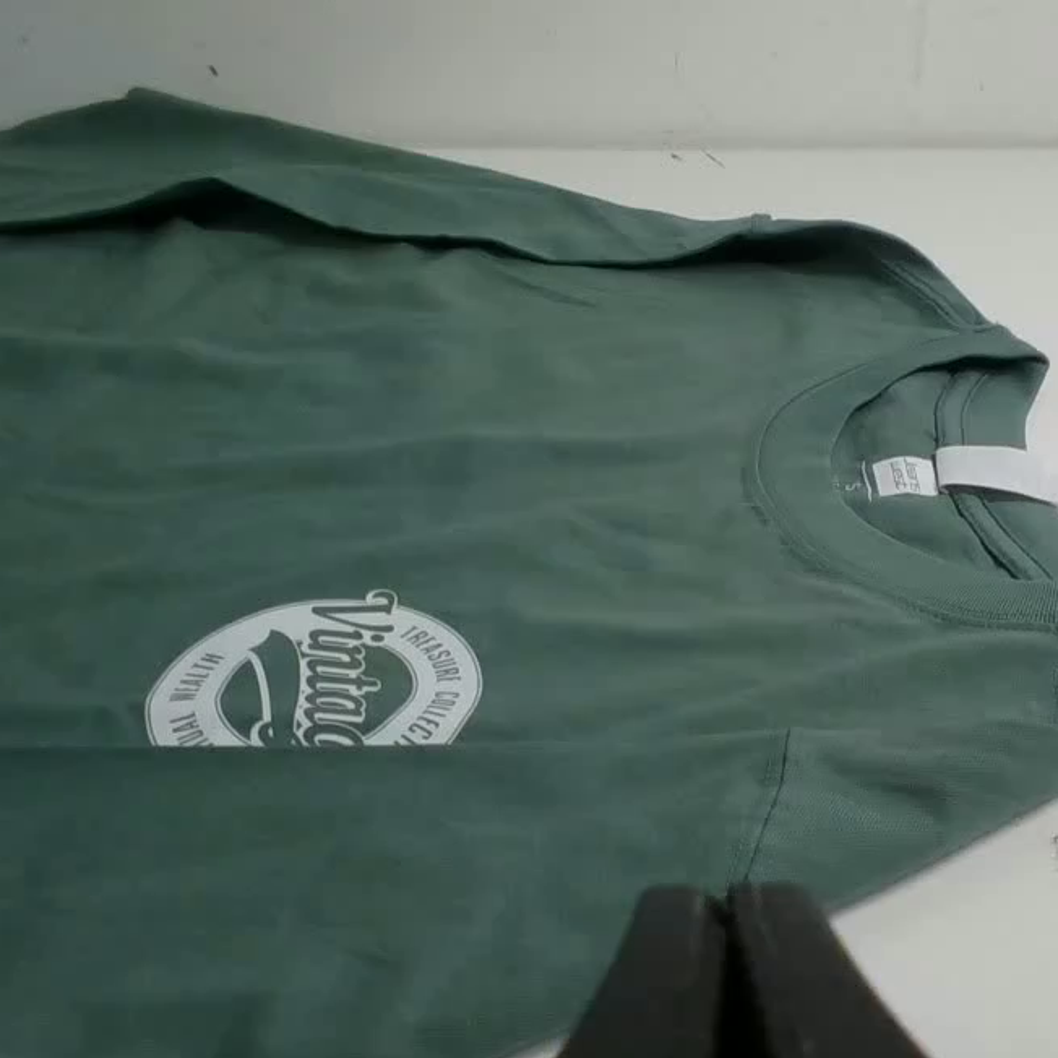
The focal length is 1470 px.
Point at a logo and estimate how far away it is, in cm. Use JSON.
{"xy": [326, 670], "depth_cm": 38.2}
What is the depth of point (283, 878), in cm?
31.8
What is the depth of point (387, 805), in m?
0.339
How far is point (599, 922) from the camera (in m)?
0.311
